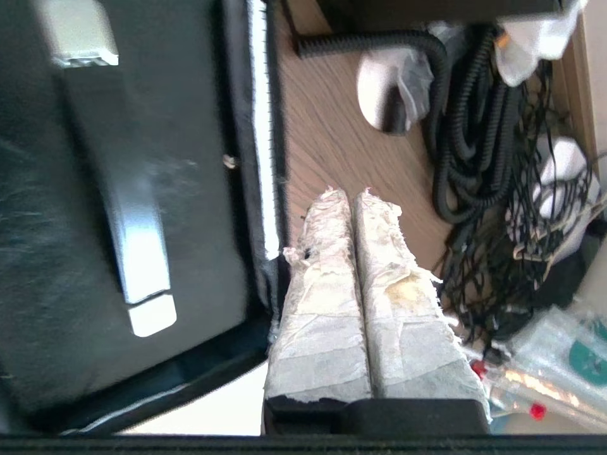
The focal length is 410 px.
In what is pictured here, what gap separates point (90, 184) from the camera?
0.761 ft

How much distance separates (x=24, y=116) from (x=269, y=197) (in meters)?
0.149

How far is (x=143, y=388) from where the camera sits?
27.6 cm

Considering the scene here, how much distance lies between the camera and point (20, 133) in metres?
0.207

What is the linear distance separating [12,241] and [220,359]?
0.157 metres

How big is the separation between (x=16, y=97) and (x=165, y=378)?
194 mm

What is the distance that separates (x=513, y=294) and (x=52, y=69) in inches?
37.27

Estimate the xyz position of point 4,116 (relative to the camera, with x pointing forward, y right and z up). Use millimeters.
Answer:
(202, -146, 54)

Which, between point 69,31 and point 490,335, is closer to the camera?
point 69,31

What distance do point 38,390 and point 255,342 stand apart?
0.144 m

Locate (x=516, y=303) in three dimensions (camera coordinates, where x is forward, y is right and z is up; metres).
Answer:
(0.893, 0.476, -0.171)

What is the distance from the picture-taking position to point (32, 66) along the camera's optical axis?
0.661 feet

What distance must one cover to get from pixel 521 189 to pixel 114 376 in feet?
2.418

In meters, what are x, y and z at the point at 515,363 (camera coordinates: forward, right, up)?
(0.722, 0.384, -0.248)

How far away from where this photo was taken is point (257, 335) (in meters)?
0.328

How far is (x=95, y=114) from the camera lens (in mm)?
220

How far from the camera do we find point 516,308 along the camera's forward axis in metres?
0.876

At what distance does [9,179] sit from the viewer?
0.693 ft

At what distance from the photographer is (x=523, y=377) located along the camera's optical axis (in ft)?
2.363
